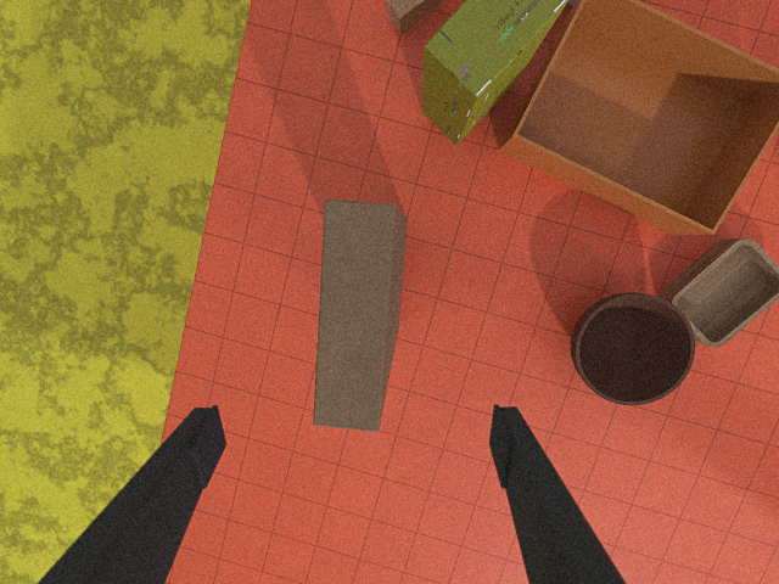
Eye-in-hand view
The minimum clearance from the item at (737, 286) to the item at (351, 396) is 20.7cm.
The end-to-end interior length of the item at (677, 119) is 14.8cm.
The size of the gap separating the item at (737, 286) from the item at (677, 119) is 2.8cm.
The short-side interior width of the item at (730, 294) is 4.7cm.
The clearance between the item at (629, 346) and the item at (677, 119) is 5.2cm.
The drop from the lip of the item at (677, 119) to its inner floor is 4.4cm.
